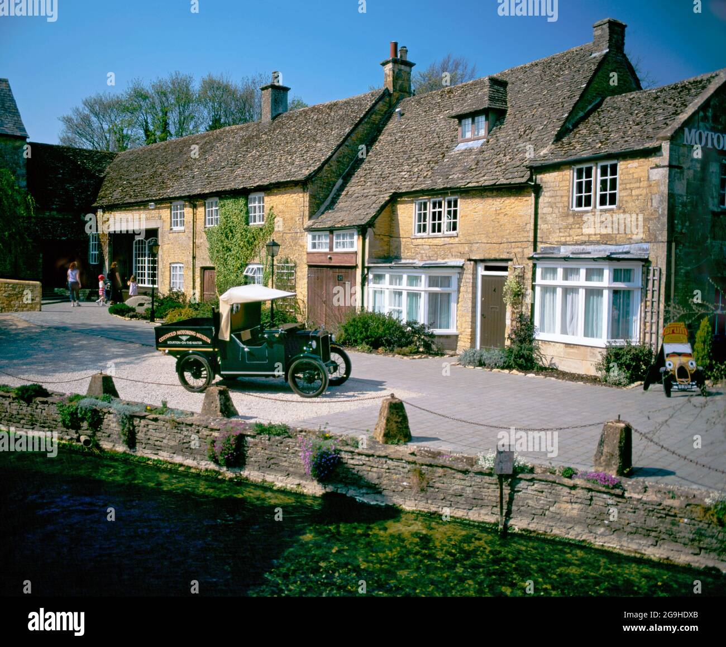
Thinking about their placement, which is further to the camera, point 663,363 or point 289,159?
point 289,159

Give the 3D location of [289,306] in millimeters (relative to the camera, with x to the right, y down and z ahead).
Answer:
(-2719, -641, 23875)

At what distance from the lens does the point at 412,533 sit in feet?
26.9

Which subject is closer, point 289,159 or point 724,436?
point 724,436

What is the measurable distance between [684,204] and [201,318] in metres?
11.1

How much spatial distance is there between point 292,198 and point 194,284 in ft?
23.7

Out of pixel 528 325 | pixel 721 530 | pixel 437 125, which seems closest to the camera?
pixel 721 530

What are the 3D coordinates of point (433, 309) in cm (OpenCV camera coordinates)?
(214, -42, 1950)

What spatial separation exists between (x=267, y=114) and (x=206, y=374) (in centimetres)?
1956

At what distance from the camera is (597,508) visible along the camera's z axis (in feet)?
24.9

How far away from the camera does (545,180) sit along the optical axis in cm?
1691

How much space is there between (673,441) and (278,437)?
5.91 m

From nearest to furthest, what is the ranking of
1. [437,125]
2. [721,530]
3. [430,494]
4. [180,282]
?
[721,530] → [430,494] → [437,125] → [180,282]

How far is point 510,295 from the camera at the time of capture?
1717 cm

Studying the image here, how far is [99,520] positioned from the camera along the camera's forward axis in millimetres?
8648

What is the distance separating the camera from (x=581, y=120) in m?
17.8

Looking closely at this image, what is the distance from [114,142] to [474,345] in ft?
133

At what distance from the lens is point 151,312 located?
25.2 m

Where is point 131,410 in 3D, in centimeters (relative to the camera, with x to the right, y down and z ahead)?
(-402, 150, 1120)

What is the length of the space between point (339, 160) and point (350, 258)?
4.88 meters

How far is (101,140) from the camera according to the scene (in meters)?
50.2

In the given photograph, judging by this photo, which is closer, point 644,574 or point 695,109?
point 644,574

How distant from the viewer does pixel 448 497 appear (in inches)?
336
